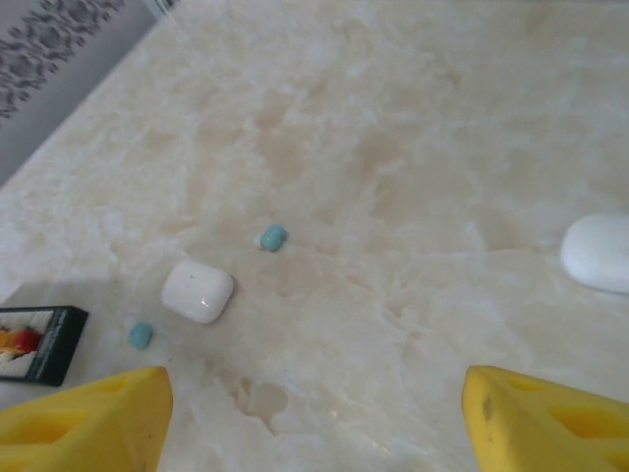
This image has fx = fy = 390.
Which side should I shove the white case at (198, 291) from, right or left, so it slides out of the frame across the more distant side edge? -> Left.
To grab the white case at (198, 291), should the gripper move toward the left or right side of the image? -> Left.
